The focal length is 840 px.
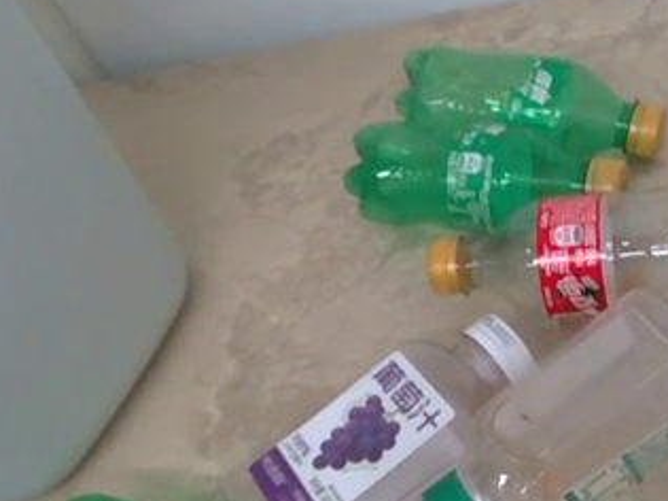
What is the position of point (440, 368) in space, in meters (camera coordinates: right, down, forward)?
(0.051, 0.056, 0.391)

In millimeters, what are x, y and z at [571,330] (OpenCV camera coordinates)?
(119, 40, 407)

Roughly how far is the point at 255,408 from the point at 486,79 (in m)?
0.234

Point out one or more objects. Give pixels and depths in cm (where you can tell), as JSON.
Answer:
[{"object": "red-label bottle", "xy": [613, 243], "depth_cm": 38.6}, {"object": "flat clear bottle", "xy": [609, 415]}, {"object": "purple-label bottle", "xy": [376, 434], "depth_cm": 38.4}]

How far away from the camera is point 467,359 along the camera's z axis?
0.393 meters

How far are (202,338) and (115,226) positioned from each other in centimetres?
9.3

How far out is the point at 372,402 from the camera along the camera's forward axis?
0.396m

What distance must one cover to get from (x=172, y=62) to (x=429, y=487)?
53.8cm

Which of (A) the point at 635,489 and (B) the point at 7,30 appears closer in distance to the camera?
(A) the point at 635,489

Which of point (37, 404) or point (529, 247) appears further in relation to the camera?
point (37, 404)

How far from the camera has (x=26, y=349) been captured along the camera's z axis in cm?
42.9

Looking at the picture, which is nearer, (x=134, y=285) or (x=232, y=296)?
(x=134, y=285)

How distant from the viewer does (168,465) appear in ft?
1.540

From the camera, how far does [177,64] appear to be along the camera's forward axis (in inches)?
30.78

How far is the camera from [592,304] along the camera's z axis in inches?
15.63

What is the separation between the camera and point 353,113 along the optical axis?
0.617 meters

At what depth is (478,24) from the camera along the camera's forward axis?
2.075ft

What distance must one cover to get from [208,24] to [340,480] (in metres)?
0.483
